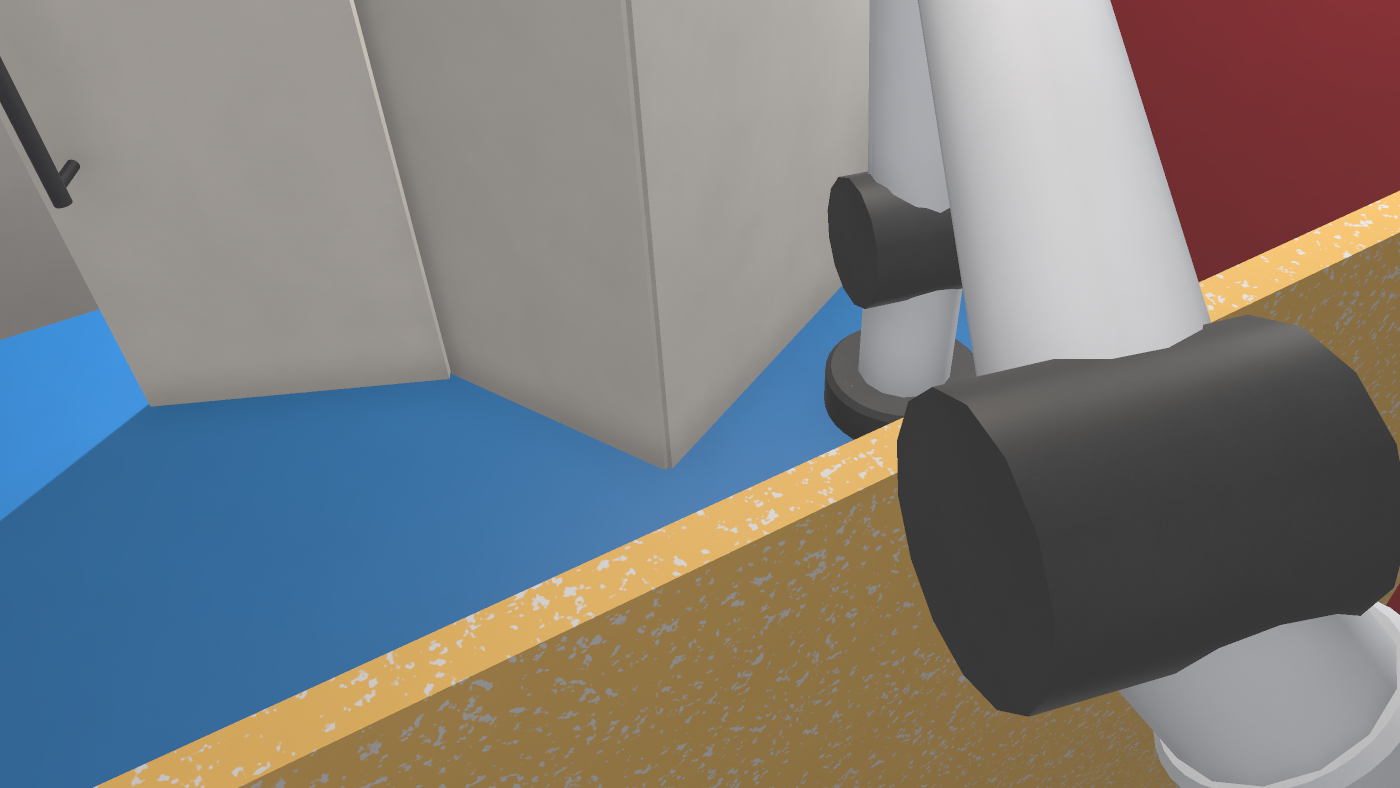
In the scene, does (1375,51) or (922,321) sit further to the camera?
(1375,51)

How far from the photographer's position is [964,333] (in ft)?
2.738

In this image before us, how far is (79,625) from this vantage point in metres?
0.659

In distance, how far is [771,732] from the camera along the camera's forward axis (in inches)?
16.10

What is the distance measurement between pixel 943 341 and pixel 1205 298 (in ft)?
0.973

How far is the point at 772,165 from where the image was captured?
0.708 meters

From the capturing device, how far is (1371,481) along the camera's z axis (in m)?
0.244

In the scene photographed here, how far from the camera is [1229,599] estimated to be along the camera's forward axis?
241 mm

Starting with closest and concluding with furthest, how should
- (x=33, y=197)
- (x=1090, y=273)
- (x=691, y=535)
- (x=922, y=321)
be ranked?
(x=1090, y=273)
(x=691, y=535)
(x=922, y=321)
(x=33, y=197)

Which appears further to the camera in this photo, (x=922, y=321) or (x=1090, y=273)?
(x=922, y=321)

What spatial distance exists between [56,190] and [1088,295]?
2.044 ft

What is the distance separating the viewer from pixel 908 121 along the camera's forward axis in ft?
1.997

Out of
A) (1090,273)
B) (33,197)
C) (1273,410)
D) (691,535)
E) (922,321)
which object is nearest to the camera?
(1273,410)

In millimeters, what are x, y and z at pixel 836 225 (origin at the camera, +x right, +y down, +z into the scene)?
(88, -109, 691)

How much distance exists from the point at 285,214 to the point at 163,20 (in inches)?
5.43

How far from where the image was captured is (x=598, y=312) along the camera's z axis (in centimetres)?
67.5

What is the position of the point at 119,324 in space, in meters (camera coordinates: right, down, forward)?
(-0.412, -0.049, 0.756)

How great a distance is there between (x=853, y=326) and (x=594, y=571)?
55.6 centimetres

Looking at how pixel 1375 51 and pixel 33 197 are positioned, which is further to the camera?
pixel 33 197

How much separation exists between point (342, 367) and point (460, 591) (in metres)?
0.229

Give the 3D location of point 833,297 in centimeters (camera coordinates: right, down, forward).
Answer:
(11.0, -7.9, 87.7)

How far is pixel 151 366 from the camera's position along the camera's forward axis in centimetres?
78.3

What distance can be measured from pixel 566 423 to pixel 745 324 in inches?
5.83
